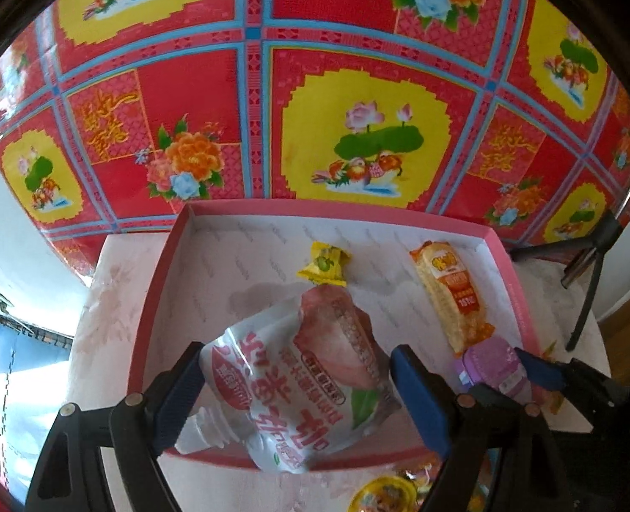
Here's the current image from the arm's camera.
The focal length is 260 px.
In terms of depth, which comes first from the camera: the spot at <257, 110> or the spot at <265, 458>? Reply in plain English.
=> Pretty sure it's the spot at <265, 458>.
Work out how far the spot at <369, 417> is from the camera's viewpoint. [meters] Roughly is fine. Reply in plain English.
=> About 0.09m from the camera.
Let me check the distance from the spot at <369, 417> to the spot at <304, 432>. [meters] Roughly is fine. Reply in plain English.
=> ~0.03m
